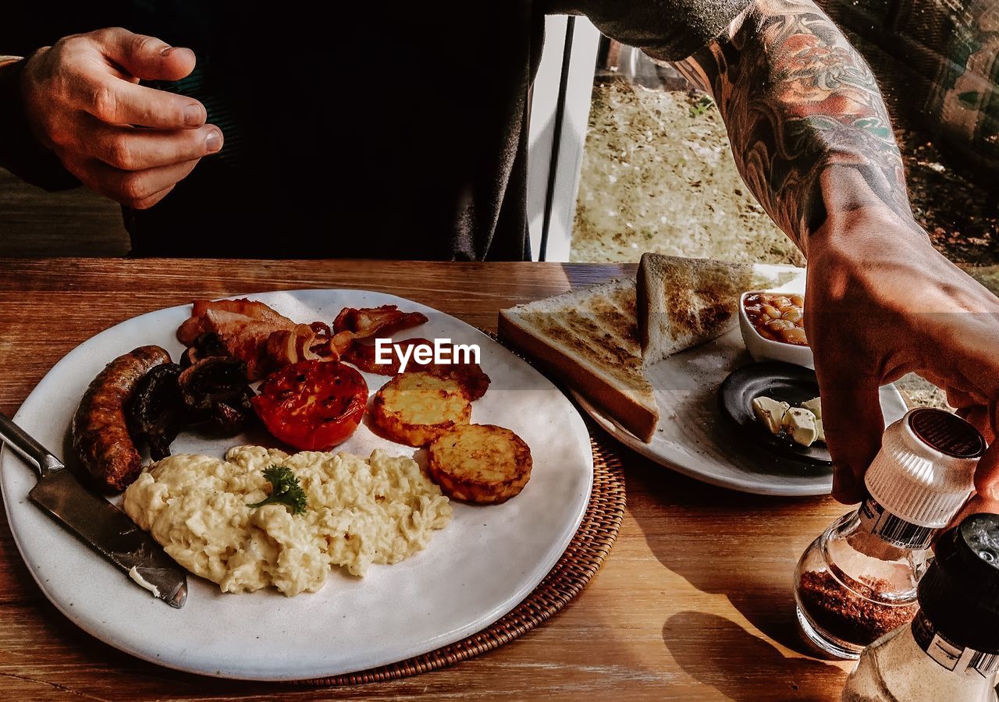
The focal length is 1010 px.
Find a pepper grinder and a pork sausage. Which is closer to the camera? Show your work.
Pepper grinder: at (887, 533), depth ≈ 40.2 cm
Pork sausage: at (110, 419), depth ≈ 49.3 cm
Compare the depths: 40.2 < 49.3
Closer to the camera: pepper grinder
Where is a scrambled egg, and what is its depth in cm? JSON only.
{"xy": [278, 537], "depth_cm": 43.4}
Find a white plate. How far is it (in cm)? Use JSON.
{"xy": [707, 430], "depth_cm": 56.6}
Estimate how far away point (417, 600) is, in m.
0.447
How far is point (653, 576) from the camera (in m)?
0.484
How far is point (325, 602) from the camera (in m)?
0.442
